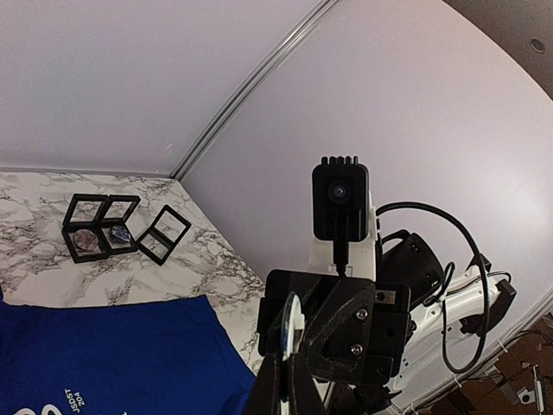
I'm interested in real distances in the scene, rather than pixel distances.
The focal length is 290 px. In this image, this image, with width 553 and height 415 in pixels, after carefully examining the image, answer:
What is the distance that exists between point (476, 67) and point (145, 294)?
3.052ft

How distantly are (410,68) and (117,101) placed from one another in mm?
710

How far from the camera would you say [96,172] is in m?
0.596

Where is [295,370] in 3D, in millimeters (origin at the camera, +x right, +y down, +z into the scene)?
(4, 47, 78)

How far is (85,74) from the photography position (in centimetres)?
39.9

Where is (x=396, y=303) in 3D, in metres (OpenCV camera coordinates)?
(0.075, 0.059, 0.176)

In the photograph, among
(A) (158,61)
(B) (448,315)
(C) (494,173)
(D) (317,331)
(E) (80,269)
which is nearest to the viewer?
(D) (317,331)

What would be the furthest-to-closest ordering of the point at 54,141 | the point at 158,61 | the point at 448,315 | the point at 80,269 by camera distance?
the point at 158,61, the point at 54,141, the point at 80,269, the point at 448,315

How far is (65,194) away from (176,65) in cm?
35.5

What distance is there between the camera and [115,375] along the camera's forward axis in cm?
29.3

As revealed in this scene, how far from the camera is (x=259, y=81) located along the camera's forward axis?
0.784 meters

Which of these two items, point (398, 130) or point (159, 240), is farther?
point (398, 130)

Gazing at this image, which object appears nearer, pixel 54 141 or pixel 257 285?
pixel 54 141

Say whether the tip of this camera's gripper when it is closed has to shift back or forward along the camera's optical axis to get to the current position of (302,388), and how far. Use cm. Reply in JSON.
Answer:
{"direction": "back", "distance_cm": 2.4}

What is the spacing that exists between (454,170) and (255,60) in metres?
0.604

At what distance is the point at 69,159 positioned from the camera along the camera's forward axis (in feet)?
1.659

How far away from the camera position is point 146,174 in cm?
74.3

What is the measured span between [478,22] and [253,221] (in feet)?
6.439

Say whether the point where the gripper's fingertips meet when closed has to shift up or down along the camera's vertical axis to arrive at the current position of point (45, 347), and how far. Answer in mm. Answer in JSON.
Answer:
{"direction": "down", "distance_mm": 108}

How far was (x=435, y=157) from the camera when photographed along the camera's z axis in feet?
2.136

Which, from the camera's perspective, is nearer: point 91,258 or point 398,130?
point 91,258

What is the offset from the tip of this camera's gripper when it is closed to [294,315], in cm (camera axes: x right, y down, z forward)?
(0.4, -1.5, 1.2)

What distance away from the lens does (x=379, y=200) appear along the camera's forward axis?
0.703m

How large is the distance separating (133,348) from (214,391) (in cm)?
14.1

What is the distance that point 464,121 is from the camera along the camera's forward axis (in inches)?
24.37

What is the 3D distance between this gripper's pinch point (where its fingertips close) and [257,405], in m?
0.032

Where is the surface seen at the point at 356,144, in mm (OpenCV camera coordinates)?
(189, -173, 713)
